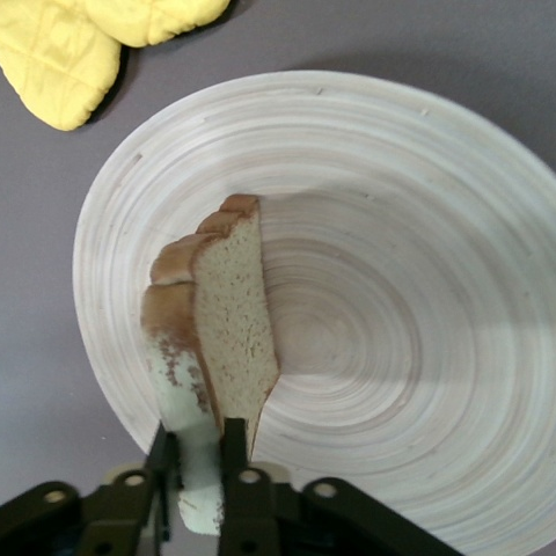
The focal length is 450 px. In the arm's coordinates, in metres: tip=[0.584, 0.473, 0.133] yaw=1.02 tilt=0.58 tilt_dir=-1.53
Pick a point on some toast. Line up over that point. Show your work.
Toast: at (231, 313)
Where the gripper would land: (254, 377)
Gap right in the image ≈ -0.003 m
Gap up in the image ≈ 0.038 m
Image right, in the arm's axes = (cos(yaw), sin(yaw)) = (cos(1.02), sin(1.02)) = (0.523, 0.852)
Image up, in the arm's axes = (-sin(yaw), cos(yaw)) = (-0.852, 0.523)
Move = gap right · image right + gap up · image up = -0.003 · (0.523, 0.852) + 0.038 · (-0.852, 0.523) = (-0.034, 0.017) m
Target = tip + move = (0.584, 0.473) + (-0.034, 0.017) = (0.550, 0.490) m
Length of the move = √((-0.034)² + 0.017²) = 0.038 m
Lined up before the move (within 0.02 m)? 0.038 ≥ 0.02, so no
